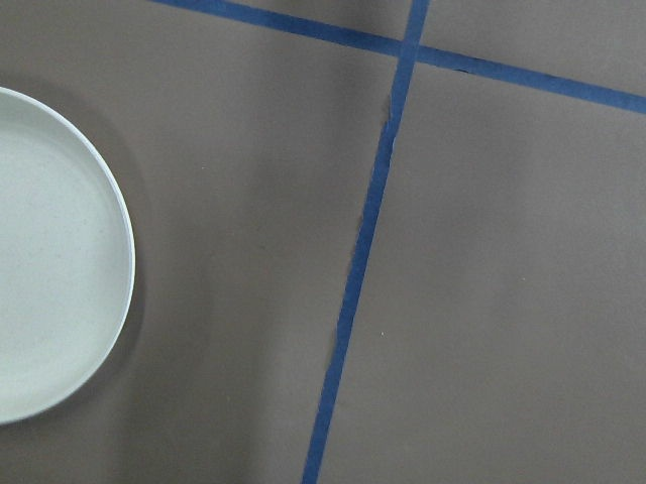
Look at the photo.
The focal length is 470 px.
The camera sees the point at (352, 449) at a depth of 302 millimetres.
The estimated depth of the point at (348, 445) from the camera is 302 millimetres.
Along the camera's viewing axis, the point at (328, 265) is 295 millimetres out.
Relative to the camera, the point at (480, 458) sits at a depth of 301 millimetres.
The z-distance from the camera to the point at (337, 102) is 289 millimetres.
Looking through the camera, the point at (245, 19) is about 287 millimetres away.
